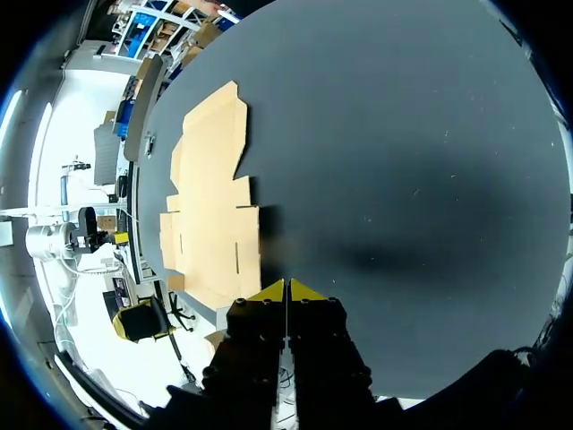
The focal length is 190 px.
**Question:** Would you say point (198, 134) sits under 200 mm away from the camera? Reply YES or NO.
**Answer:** NO.

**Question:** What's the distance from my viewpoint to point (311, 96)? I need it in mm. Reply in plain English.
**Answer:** Point (311, 96) sits about 178 mm away.

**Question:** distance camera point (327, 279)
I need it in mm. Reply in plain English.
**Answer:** Estimated at 178 mm.

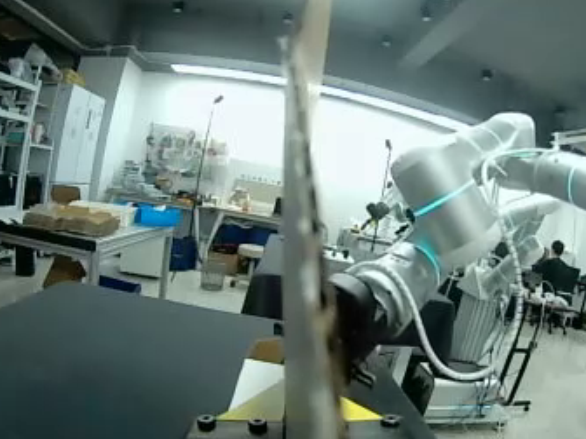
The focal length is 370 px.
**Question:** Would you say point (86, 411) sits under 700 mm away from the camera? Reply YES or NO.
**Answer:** YES.

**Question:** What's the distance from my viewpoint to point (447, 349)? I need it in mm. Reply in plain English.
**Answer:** Point (447, 349) sits about 1205 mm away.

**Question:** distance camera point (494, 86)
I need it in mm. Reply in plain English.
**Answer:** Estimated at 4624 mm.

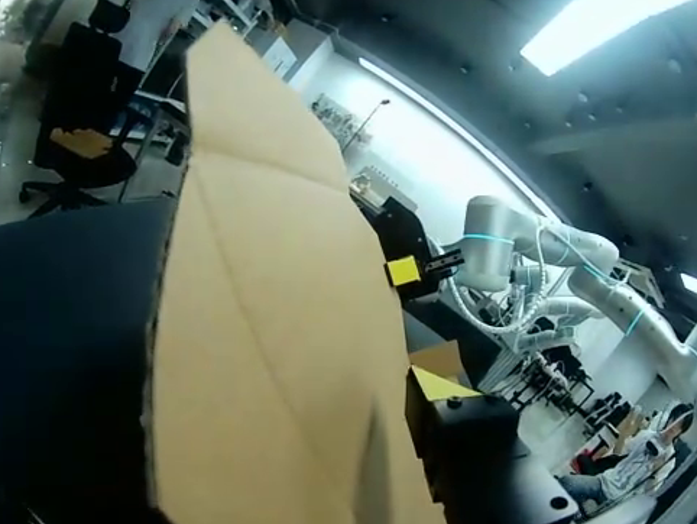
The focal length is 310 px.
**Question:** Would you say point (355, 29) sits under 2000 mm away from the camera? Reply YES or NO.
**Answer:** NO.

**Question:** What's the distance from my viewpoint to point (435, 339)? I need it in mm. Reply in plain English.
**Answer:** Point (435, 339) sits about 725 mm away.

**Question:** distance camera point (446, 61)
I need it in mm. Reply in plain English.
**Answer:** Estimated at 3813 mm.

